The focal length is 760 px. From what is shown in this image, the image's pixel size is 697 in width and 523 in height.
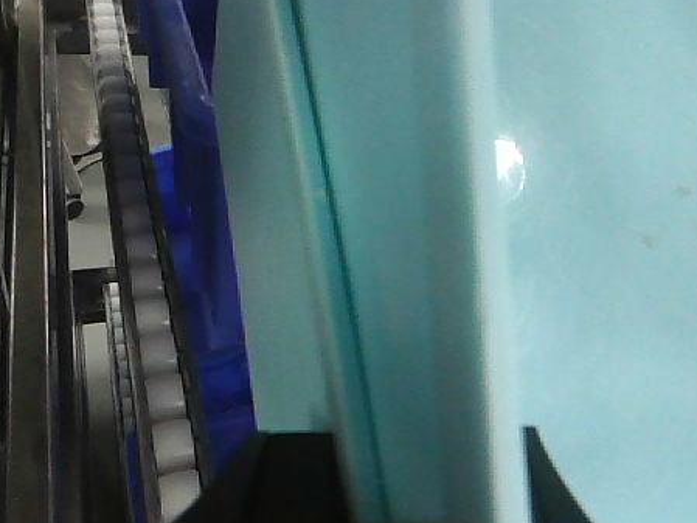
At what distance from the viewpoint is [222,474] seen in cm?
9.5

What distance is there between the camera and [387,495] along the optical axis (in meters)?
0.09

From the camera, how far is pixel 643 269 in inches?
7.58

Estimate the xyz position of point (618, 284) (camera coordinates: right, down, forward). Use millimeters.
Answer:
(68, 6, 191)

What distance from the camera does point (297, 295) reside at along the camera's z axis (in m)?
0.12

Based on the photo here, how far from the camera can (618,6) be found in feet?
0.62

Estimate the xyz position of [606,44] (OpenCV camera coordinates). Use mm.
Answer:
(64, -54, 188)

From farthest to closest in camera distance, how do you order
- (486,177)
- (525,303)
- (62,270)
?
(62,270), (525,303), (486,177)

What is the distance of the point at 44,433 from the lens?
1.387 ft

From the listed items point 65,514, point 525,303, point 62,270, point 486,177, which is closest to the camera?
point 486,177

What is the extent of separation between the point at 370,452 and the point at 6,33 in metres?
0.79

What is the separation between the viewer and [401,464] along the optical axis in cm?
8.7

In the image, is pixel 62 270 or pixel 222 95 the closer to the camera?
pixel 222 95

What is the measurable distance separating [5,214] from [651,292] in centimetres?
47.9

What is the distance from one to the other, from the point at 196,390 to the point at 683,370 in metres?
0.34

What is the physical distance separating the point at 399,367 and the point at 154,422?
40.3cm

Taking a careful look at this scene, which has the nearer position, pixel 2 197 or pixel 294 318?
pixel 294 318

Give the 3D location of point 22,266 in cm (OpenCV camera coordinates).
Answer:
(-21.3, 0.3, 51.3)

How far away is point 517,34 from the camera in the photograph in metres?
0.18

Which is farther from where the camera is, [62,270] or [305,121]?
[62,270]

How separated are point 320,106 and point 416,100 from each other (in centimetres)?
3.2

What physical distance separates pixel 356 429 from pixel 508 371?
27 millimetres

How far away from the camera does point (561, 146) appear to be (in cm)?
18.7
